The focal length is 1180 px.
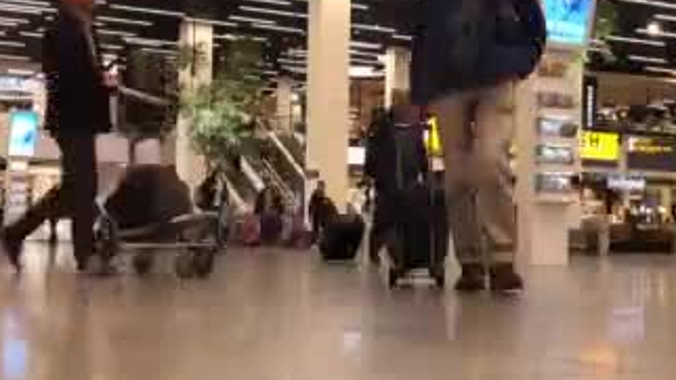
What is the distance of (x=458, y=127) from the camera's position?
5229mm

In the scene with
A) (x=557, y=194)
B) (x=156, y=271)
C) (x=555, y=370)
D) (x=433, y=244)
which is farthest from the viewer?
(x=557, y=194)

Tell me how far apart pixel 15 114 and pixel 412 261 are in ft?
89.5

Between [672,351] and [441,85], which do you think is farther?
[441,85]

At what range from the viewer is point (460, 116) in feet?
17.1

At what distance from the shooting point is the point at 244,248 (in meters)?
21.0

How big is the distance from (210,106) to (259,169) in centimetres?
185

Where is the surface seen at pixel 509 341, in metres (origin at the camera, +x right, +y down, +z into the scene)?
(0.47, 0.42, 3.21)

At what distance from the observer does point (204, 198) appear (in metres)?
19.6

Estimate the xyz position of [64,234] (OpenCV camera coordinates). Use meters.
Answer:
(-5.47, 0.88, 24.11)

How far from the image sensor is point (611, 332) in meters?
3.58

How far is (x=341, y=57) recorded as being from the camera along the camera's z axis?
23.8 meters

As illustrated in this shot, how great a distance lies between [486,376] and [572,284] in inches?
194

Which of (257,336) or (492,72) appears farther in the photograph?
(492,72)

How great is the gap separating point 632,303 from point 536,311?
3.07 feet

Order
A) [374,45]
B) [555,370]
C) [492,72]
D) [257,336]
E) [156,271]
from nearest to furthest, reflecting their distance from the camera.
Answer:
[555,370] < [257,336] < [492,72] < [156,271] < [374,45]

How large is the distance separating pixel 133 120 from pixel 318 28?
16.9 meters

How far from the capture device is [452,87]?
5.14m

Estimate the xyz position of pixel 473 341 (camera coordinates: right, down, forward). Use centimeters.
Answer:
(37, 41, 322)

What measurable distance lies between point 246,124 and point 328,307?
74.5 ft

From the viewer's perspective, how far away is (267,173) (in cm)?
2747

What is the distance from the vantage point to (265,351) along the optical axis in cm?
296
